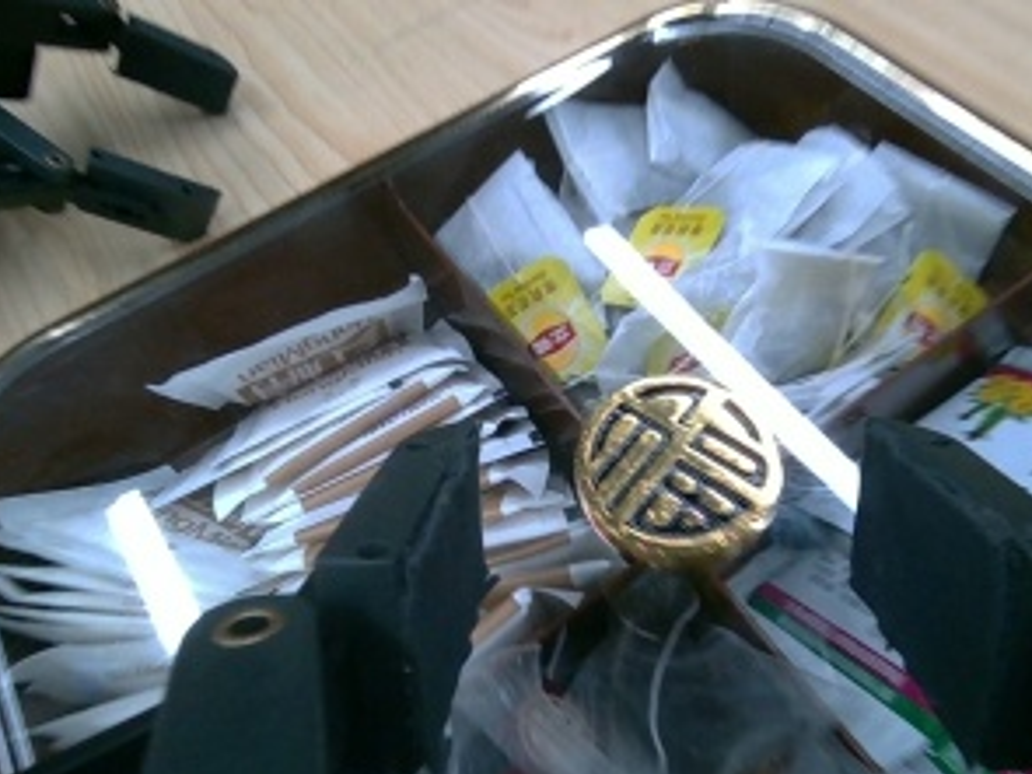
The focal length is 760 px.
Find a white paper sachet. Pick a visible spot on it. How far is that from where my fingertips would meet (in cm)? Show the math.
Where the fingertips would meet: at (664, 464), depth ≈ 11.2 cm
White paper sachet: at (267, 369), depth ≈ 19.8 cm
Forward = object depth - fingertip depth = 19.8 - 11.2 = 8.6 cm
Right of the fingertips ≈ -9.7 cm
Down from the fingertips ≈ -2.0 cm
Total distance = sqrt(forward^2 + right^2 + down^2) = sqrt(8.6^2 + (-9.7)^2 + (-2.0)^2) = 13.1 cm
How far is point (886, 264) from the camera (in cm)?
19.1
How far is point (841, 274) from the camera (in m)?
0.184
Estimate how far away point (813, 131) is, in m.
0.211
